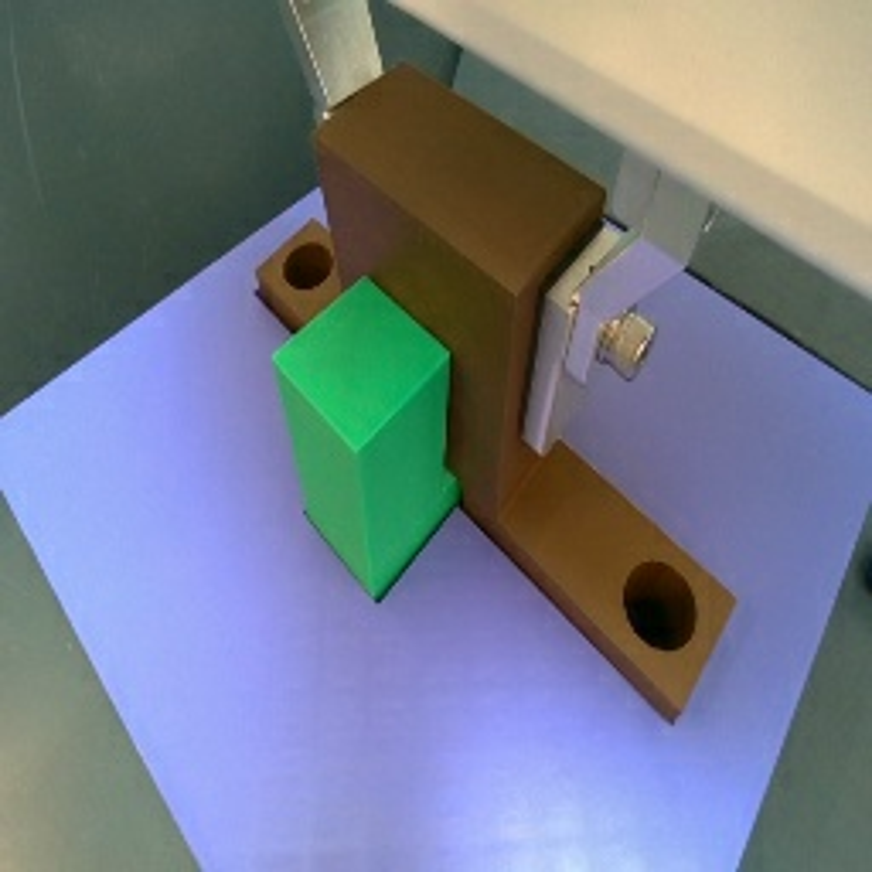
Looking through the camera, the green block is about 12.1 centimeters away.
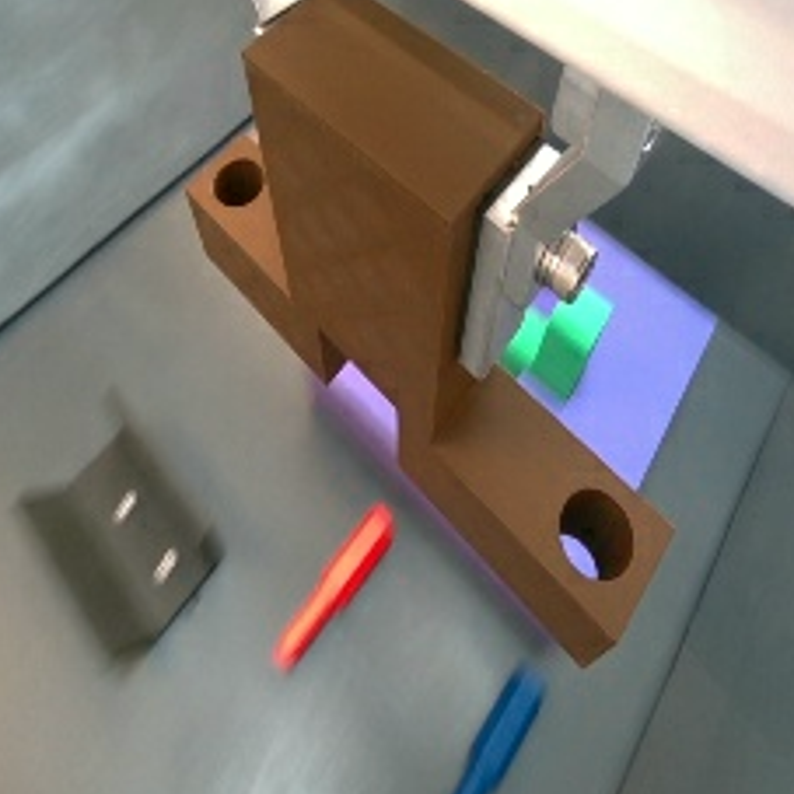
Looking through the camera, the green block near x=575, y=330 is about 36.0 centimeters away.
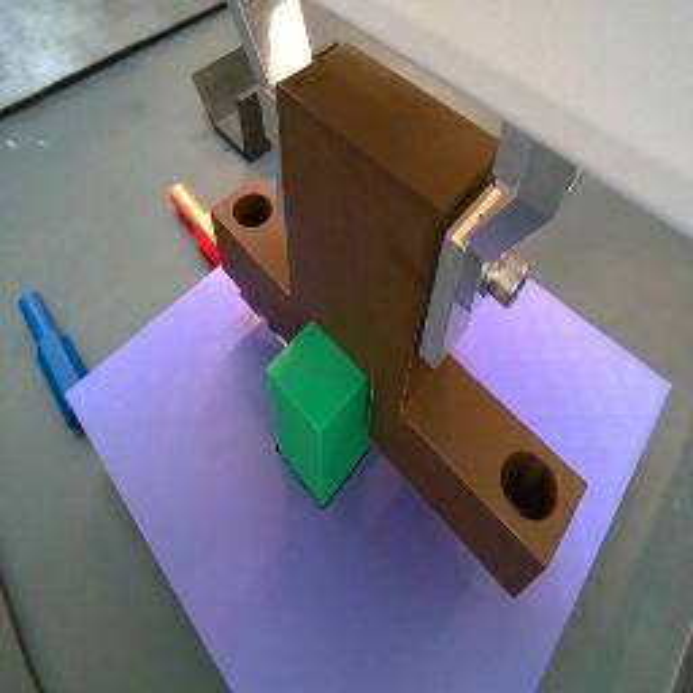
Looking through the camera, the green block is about 15.7 centimeters away.
